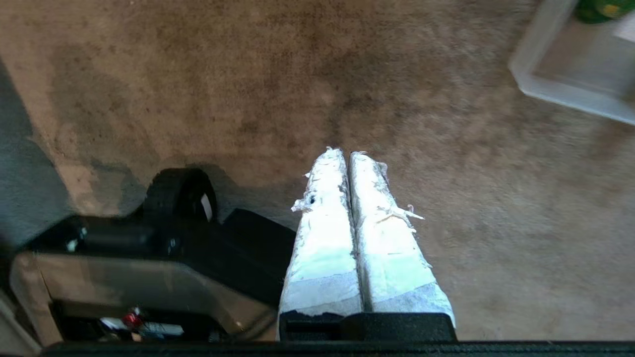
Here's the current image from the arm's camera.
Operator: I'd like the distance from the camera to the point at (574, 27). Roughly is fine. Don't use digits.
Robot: Thirty-nine centimetres
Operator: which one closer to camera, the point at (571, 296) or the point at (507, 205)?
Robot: The point at (507, 205)
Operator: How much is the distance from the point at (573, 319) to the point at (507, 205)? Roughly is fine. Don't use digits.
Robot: Thirty-six centimetres
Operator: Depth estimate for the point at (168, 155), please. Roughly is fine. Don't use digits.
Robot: Fifty-nine centimetres
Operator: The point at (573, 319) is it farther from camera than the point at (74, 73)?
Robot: Yes
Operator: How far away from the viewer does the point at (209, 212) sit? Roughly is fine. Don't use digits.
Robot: Fifty-nine centimetres
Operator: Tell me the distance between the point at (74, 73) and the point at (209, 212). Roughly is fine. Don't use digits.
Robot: Thirty-two centimetres
